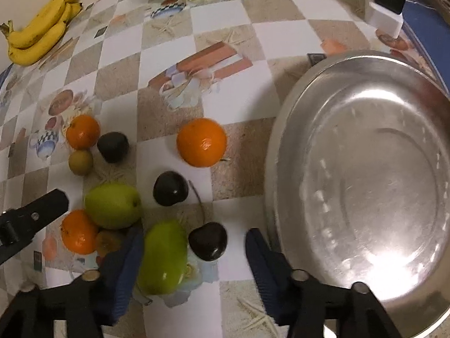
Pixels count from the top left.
Query: Which half of the picture (left or right) would you mask so that the part of the steel plate at pixel (374, 190) stays visible?
Result: left
Query: If you stood behind the camera looking the way it points, which hand would be on the side of the steel plate at pixel (374, 190): right or left?
Result: right
